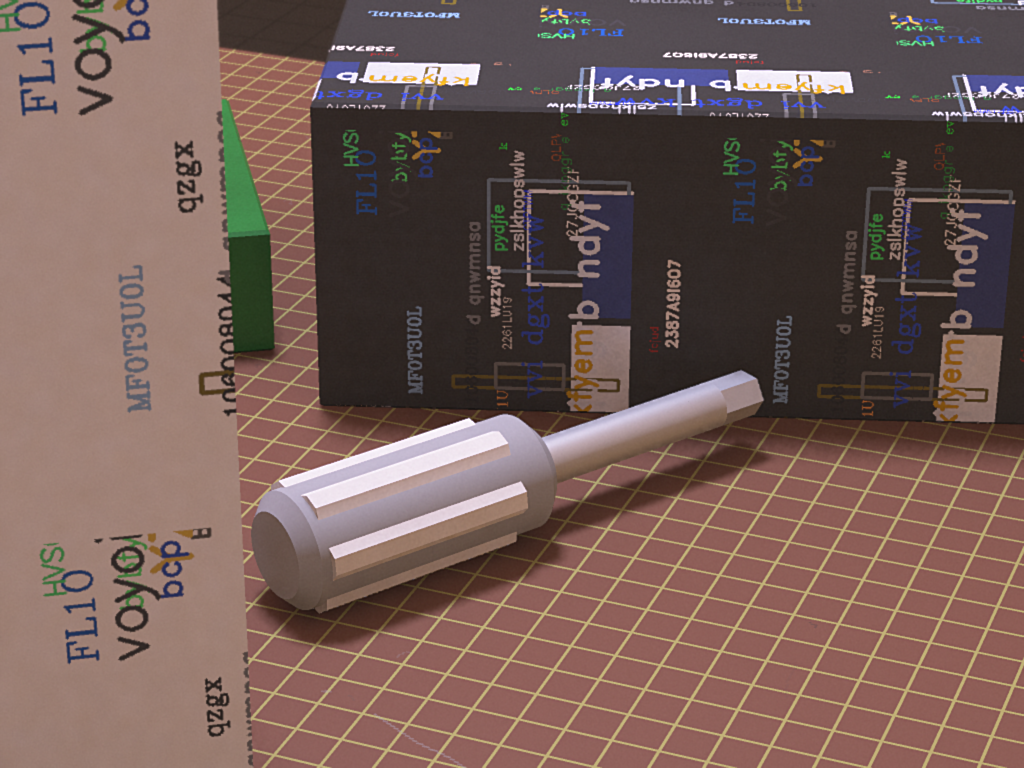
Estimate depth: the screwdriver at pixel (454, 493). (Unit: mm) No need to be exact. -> 483
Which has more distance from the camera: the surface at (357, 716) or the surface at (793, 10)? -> surface at (793, 10)
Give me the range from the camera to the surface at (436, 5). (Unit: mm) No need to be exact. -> 579
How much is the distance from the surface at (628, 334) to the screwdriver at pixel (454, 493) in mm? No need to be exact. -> 75
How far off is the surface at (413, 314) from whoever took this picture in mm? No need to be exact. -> 543
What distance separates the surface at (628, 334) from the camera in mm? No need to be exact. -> 543
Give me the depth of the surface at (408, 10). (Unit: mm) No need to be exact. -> 576
